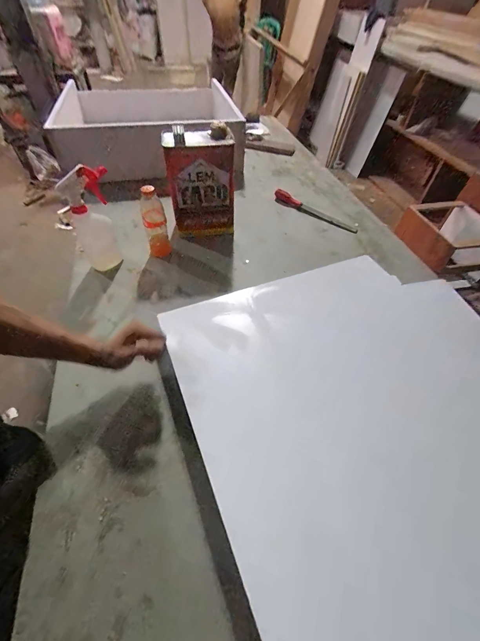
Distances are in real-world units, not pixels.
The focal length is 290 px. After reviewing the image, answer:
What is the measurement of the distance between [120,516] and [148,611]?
11.3 cm

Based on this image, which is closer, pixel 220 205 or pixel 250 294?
pixel 250 294

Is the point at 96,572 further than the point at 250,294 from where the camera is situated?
No

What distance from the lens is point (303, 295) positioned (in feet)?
1.971

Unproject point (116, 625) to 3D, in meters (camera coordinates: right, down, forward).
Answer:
(-0.148, 0.365, 0.347)

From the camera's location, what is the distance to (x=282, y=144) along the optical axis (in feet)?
4.312

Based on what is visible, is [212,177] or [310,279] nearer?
[310,279]

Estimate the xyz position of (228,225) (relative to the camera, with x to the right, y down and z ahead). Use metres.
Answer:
(-0.033, -0.273, 0.837)

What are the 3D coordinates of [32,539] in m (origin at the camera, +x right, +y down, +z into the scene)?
(-0.284, 0.299, 0.397)

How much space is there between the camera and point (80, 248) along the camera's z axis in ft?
2.466

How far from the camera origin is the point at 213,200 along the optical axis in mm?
791

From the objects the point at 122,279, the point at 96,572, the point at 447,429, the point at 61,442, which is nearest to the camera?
the point at 96,572

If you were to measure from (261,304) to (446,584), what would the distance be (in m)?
0.631

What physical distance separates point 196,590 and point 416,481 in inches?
18.74

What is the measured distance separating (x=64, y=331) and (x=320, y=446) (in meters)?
0.567

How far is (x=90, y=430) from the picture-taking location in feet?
1.609

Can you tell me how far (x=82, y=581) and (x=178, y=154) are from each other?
0.792 metres

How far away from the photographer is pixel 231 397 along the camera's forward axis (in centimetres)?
68.6

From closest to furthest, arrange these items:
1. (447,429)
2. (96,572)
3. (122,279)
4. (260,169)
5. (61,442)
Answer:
(96,572)
(61,442)
(447,429)
(122,279)
(260,169)

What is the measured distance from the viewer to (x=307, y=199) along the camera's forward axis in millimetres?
1082

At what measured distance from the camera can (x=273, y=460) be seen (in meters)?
0.679

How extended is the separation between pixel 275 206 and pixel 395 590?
1048 mm

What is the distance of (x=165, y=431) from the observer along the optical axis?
490 mm
